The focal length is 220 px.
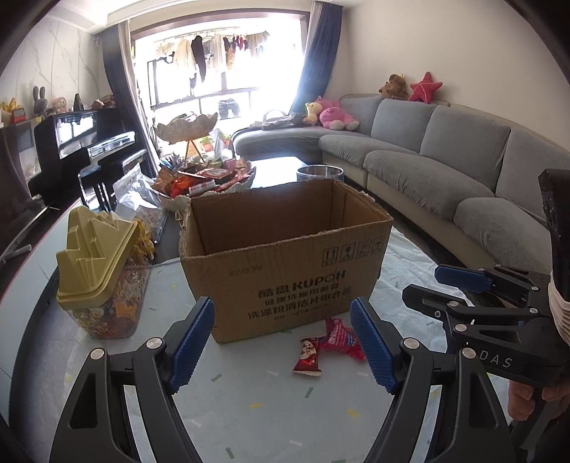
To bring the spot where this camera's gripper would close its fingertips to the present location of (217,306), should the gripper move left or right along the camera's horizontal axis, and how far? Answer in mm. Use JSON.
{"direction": "left", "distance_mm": 68}

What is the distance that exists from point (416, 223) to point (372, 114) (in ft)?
4.845

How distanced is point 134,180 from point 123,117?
89.95 inches

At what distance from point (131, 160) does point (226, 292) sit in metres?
2.102

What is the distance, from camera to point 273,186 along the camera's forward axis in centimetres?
31.5

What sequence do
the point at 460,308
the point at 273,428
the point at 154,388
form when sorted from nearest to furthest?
the point at 154,388, the point at 460,308, the point at 273,428

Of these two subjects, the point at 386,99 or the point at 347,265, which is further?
the point at 386,99

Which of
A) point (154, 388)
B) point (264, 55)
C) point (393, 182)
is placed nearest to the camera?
point (154, 388)

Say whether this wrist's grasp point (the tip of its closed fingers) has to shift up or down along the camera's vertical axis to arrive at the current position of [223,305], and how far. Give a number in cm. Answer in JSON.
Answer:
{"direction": "down", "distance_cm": 3.3}

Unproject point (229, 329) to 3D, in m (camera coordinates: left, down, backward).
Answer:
(0.063, 0.107, -0.247)

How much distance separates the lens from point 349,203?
315mm

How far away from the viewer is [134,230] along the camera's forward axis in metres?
0.334

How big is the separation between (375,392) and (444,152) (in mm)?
1595

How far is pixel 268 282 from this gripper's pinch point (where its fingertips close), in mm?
89

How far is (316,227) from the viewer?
376 millimetres

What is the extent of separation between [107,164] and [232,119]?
2.686 meters

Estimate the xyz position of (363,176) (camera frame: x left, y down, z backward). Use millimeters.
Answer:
(-540, -434, -1333)

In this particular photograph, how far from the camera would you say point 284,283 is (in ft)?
0.740

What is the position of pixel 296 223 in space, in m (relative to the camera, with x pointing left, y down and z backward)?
(-0.024, -0.030, -0.360)

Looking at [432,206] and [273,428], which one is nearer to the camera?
[273,428]

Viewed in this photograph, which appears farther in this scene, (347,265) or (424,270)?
(424,270)

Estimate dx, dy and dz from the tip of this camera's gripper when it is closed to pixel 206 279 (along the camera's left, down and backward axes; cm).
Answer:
(7.1, 0.0, -6.4)

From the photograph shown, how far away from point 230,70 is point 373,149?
8.908 feet

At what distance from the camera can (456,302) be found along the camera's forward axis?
0.313ft

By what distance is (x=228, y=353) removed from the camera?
0.254 metres

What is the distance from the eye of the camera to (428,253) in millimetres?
986

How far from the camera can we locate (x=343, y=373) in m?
0.225
